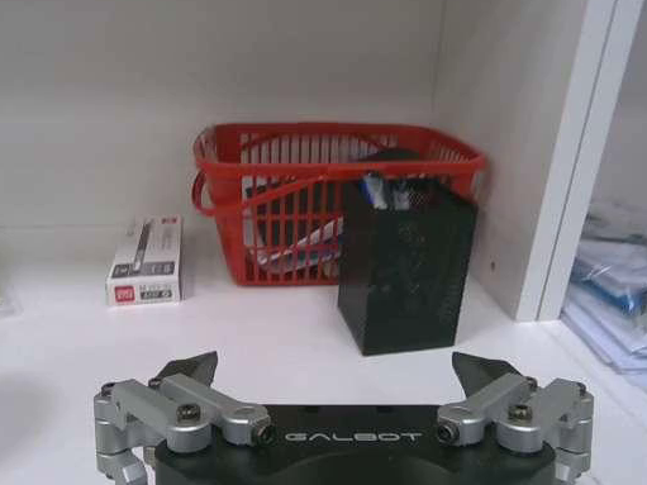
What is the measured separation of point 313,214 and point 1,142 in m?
0.351

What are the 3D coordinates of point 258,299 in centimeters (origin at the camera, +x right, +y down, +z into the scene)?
(-5.5, 4.8, 42.0)

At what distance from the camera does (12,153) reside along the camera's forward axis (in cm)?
51.0

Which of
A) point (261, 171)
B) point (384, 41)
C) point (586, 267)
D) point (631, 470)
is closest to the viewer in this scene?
point (631, 470)

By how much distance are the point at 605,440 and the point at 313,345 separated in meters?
0.191

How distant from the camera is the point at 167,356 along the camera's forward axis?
343 millimetres

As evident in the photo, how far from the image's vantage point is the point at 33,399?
0.298 metres

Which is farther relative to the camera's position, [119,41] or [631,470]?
[119,41]

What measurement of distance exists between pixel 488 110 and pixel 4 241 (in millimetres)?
496

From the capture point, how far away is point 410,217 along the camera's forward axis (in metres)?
0.316

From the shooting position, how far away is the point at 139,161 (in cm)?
53.5

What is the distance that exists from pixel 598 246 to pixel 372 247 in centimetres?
22.4

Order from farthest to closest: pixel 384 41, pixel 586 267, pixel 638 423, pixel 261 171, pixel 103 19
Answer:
pixel 384 41, pixel 103 19, pixel 586 267, pixel 261 171, pixel 638 423

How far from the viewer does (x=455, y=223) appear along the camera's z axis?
0.326 meters

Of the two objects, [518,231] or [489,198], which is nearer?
[518,231]

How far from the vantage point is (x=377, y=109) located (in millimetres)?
555

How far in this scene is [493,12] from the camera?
1.396 ft

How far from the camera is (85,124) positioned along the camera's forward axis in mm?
511

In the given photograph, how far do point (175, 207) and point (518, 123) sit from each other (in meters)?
0.367

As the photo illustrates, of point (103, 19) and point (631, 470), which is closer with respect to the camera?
point (631, 470)

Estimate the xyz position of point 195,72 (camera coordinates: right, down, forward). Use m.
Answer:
(-0.132, -0.175, 0.508)

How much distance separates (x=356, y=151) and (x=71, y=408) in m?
0.383

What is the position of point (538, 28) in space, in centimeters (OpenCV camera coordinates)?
(15.5, -15.5, 36.0)
